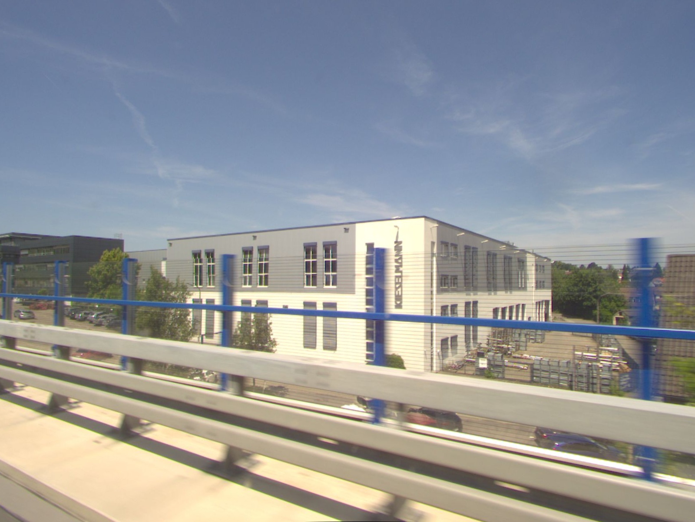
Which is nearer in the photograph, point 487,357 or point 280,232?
point 487,357

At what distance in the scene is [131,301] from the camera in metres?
5.69

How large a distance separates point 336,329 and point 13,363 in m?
46.0

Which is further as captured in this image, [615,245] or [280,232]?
[280,232]

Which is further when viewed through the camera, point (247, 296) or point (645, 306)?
point (247, 296)

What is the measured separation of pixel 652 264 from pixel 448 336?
4827 cm

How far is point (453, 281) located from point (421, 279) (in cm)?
860

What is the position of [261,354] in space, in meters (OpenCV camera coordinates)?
(-6.96, 7.29, 34.75)

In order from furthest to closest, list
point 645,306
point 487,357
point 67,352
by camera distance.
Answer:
point 487,357
point 67,352
point 645,306

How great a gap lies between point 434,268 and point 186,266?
132 feet

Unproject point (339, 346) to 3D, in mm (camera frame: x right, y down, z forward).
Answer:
(-951, 9579, 49776)

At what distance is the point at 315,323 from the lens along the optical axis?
51785mm

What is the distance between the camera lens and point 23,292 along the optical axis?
7.46m

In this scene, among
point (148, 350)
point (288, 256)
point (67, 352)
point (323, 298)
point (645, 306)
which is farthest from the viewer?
point (288, 256)

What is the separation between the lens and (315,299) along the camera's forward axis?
52.0m

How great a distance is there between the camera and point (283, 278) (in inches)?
2175

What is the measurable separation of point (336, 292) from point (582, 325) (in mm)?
47756

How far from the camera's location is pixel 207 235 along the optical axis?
6428 cm

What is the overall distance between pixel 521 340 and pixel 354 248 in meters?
31.2

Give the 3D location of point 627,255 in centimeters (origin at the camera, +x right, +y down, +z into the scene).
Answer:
(183, -4, 275)

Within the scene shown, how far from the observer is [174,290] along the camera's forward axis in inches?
1118

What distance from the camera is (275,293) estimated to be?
2198 inches

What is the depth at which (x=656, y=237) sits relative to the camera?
2681 mm
